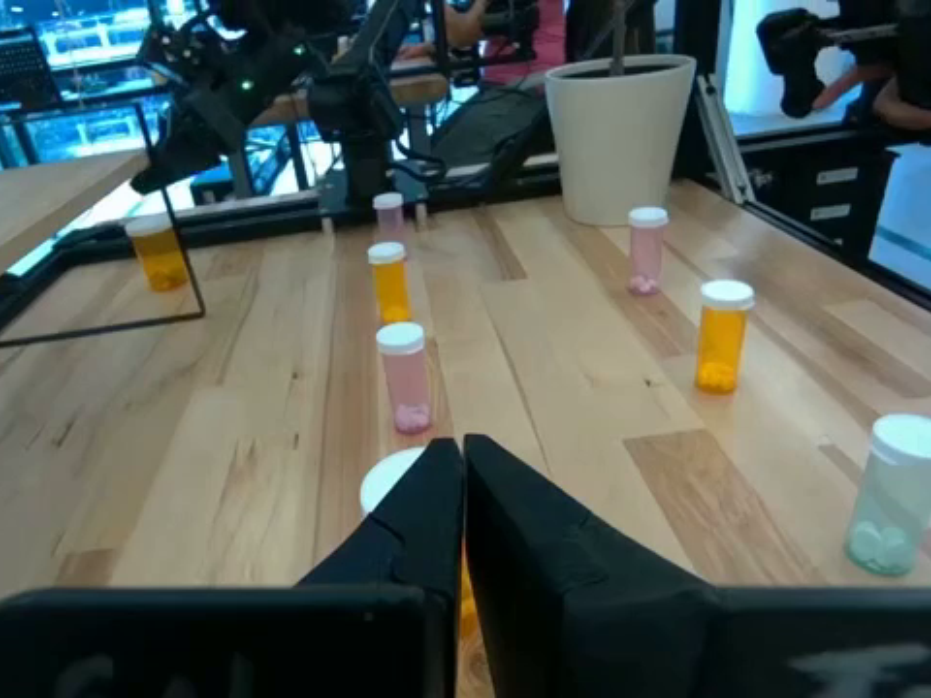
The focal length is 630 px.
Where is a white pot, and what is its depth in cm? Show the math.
Pixel: (617, 115)
Edges: (621, 76), (621, 223)
Apparent size = 223 - 76 = 147 px
True size ≈ 13.6 cm
Depth = focal length * true size / apparent size = 630 * 13.6 / 147 = 58.3 cm
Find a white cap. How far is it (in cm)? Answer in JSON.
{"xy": [726, 293], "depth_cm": 33.8}
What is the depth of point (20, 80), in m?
3.48
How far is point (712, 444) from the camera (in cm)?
32.5
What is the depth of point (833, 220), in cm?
75.1
